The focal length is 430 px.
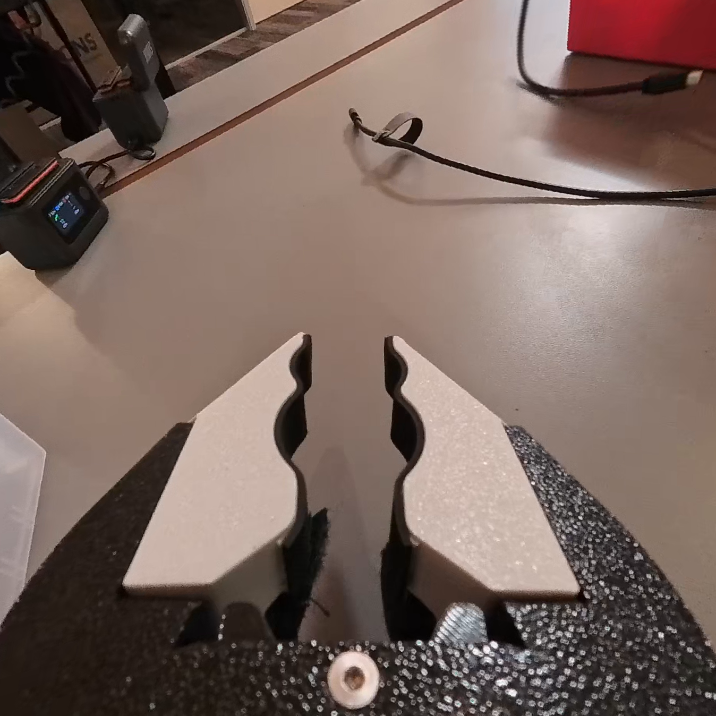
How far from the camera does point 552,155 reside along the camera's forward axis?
0.30 m

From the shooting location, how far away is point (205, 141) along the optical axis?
1.431 ft

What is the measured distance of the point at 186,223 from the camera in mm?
339

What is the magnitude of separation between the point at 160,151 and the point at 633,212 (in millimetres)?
423

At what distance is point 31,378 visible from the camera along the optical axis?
25.4 centimetres

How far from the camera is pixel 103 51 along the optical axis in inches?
125.72

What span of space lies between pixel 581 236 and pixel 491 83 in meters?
0.23

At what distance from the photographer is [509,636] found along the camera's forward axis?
59 mm

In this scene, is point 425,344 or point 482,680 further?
point 425,344

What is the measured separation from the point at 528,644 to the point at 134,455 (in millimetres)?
198

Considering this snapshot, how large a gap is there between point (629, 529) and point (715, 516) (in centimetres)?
2.7

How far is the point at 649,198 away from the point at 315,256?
19.5 centimetres

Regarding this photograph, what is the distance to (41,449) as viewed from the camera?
21.2 centimetres

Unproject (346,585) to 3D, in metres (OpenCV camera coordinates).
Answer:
(-0.005, 0.082, 0.148)

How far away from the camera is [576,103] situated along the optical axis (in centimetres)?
33.7

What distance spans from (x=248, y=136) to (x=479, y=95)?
212 millimetres

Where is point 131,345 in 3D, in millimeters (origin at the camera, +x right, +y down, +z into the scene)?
(-137, -6, 256)

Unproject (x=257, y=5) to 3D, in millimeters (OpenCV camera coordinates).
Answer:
(-813, -2796, 3589)

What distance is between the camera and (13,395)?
0.25 m
